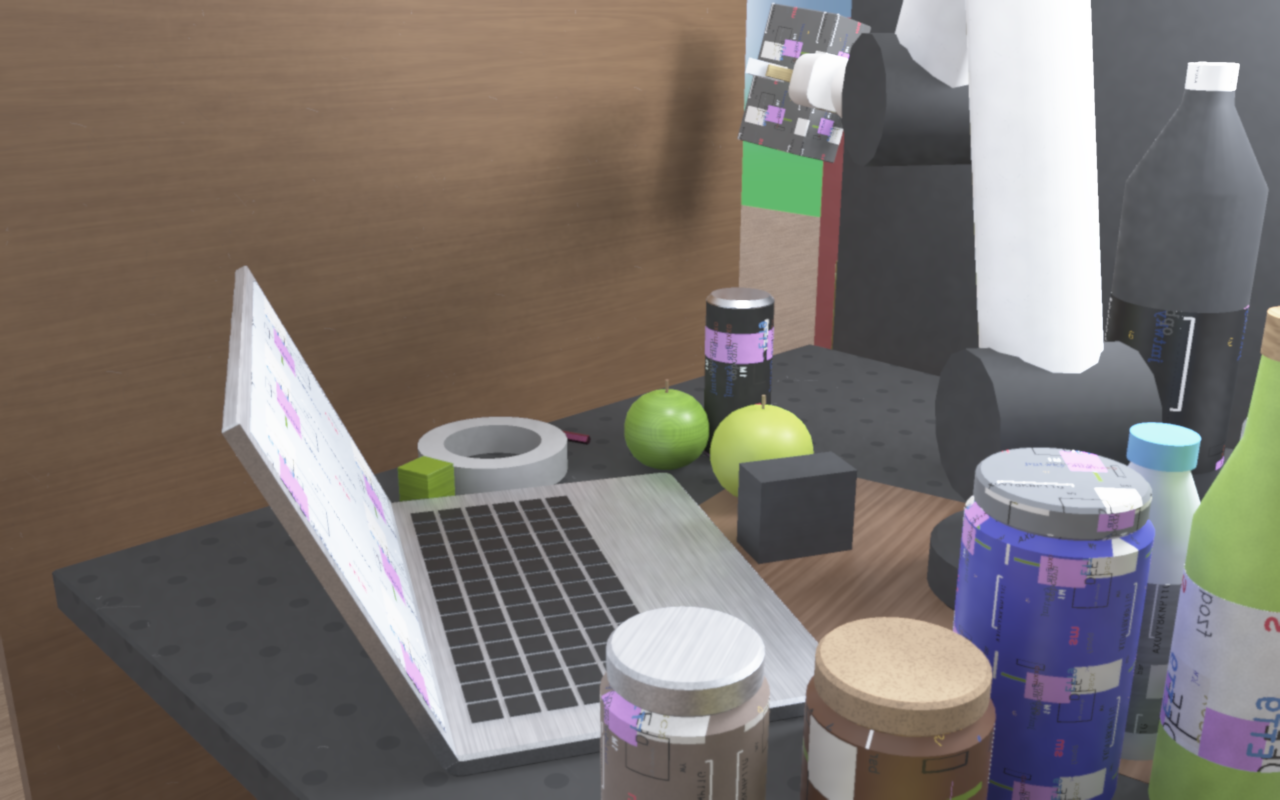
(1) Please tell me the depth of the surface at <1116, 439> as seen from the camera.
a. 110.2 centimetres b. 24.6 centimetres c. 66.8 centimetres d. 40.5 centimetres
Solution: c
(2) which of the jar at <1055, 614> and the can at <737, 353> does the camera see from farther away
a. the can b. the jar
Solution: a
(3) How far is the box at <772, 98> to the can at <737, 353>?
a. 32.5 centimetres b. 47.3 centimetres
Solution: a
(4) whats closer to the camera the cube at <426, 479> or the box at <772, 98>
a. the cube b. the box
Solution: a
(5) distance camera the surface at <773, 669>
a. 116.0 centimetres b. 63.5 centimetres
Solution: b
